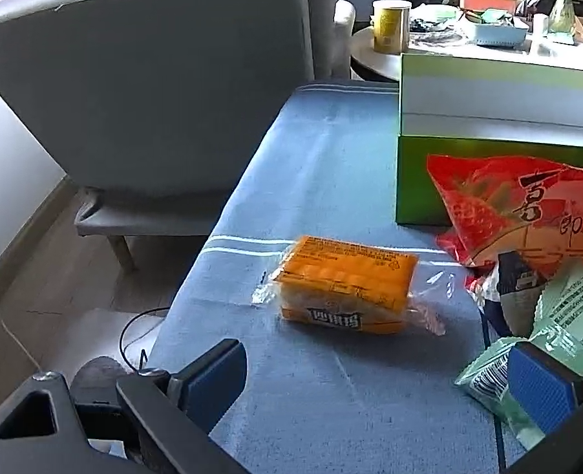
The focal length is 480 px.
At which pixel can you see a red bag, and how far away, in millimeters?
[543,216], 222 millimeters

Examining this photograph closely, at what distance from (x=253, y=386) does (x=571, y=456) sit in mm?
196

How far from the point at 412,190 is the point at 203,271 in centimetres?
15.2

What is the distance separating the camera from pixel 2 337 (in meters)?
1.00

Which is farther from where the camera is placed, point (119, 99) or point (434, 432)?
point (119, 99)

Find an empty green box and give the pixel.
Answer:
[419,181]

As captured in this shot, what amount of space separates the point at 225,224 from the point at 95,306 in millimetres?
840

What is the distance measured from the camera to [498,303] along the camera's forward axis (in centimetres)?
23.8

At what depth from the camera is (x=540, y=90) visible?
0.45 m

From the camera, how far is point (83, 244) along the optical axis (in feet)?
4.16

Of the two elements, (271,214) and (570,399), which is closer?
(570,399)

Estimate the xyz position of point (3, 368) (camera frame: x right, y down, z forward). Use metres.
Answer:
(-0.664, 0.289, 0.929)

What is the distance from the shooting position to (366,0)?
227.2 cm

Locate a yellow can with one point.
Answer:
[391, 25]

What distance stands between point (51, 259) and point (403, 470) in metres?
1.26

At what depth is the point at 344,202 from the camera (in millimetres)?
371

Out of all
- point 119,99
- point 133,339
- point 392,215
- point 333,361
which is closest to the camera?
point 333,361

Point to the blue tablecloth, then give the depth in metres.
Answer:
(323, 164), 0.423 metres

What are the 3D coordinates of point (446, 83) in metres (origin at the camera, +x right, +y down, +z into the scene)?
(0.157, -0.160, 0.467)

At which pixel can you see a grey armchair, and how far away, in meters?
(161,61), 0.656 meters

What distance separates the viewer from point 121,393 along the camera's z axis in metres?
0.09

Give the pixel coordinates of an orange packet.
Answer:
(349, 284)

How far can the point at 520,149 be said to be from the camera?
11.43 inches
